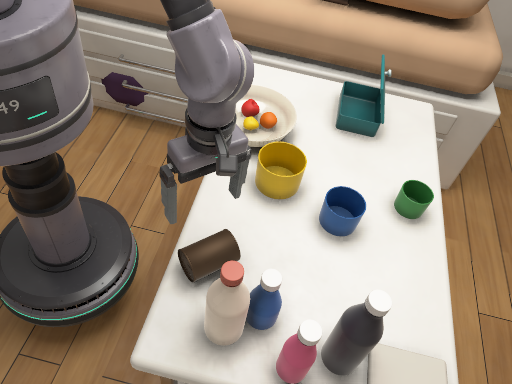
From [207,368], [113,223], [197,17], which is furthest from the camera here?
[113,223]

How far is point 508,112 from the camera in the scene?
8.491ft

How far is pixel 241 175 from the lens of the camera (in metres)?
0.718

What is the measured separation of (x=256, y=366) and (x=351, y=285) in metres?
0.252

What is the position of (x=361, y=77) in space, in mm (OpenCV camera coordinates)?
(429, -465, 1780)

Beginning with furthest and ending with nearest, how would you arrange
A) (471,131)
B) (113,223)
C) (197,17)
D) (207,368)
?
(471,131) > (113,223) > (207,368) > (197,17)

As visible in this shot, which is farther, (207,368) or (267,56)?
(267,56)

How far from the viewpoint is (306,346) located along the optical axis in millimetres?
641

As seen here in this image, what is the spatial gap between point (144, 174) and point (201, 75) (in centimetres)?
149.3

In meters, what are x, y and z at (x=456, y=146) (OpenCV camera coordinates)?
(0.868, -0.197, 1.897)

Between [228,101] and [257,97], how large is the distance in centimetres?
65.5

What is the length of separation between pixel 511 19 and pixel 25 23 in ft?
8.660

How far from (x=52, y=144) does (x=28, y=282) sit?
1.915 ft

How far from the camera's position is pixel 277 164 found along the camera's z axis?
1.046 metres

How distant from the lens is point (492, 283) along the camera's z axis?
1787 millimetres

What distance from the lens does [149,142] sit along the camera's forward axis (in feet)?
6.788

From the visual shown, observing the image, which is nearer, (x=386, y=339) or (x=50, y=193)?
(x=386, y=339)

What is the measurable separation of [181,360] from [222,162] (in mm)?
381

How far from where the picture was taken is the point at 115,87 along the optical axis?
6.668 ft

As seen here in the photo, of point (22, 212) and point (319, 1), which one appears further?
point (319, 1)

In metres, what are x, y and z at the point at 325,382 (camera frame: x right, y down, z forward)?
(0.118, 0.323, 0.742)

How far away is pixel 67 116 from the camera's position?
0.871 meters

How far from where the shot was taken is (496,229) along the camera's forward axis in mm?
1980
